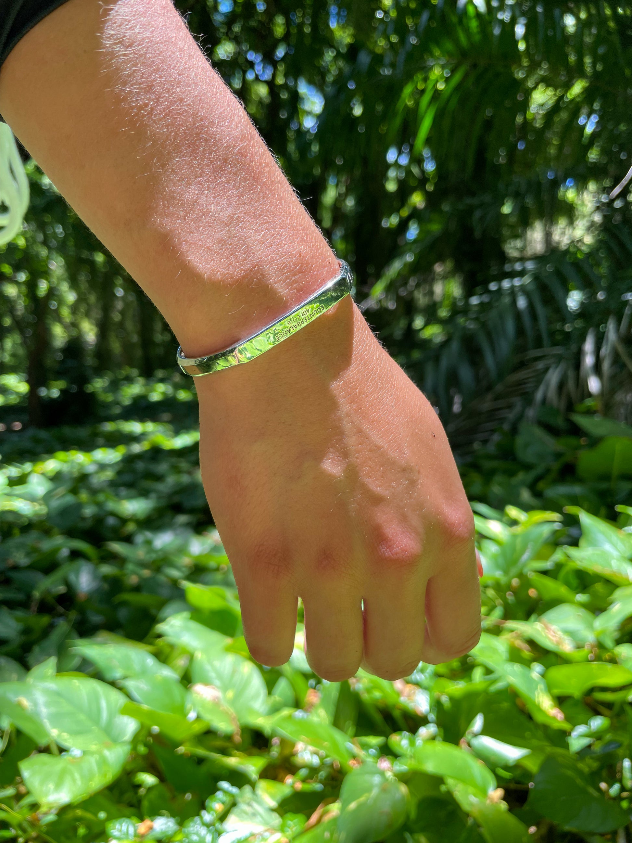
### Estimate the camera's range to the bangle at x=272, y=329. (Unit: cm)
roughly 27 cm

### What's your best estimate of how long the bangle at x=272, y=329 is, in cm?
roughly 6 cm

